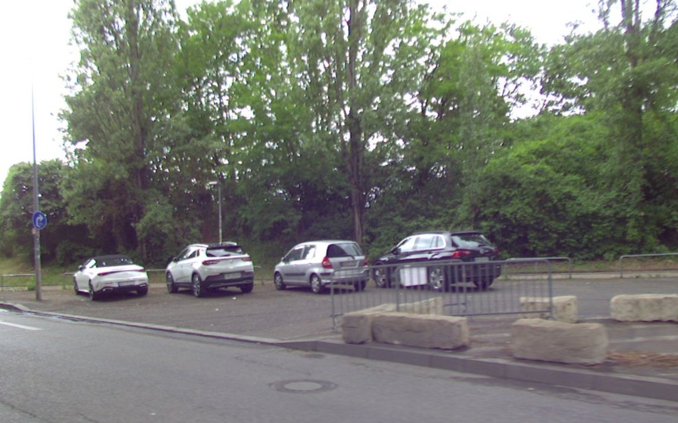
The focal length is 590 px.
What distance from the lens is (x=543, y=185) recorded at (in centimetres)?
2430

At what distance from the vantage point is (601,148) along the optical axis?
91.3 feet

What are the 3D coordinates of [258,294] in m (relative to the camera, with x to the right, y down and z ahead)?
(-2.56, 2.57, 18.69)

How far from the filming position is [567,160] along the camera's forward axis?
26201mm

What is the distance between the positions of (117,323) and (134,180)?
55.7 ft

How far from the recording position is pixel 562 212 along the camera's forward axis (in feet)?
80.6

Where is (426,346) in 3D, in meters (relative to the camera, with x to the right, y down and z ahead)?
(1.25, 1.90, 8.48)

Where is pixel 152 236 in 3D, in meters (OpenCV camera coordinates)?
(-9.20, 1.20, 28.67)

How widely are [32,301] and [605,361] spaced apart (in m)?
18.9

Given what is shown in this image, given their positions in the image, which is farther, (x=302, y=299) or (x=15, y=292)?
(x=15, y=292)

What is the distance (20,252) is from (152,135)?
12.1 meters

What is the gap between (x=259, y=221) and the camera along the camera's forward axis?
27471 millimetres

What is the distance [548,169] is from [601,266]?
429 centimetres

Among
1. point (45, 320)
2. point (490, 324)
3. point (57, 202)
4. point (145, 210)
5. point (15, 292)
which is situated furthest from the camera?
point (57, 202)

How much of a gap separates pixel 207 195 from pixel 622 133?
22.5m

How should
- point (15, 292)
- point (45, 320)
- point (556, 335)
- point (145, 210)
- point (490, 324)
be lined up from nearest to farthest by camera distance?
point (556, 335)
point (490, 324)
point (45, 320)
point (15, 292)
point (145, 210)

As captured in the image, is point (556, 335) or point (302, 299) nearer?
point (556, 335)

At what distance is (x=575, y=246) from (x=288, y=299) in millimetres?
13600

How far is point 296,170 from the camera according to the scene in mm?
26479

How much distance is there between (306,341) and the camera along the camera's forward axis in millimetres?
9833

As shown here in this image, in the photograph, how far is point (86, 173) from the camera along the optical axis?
28377 mm

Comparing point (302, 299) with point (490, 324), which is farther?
point (302, 299)

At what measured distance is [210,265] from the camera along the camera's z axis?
1742cm
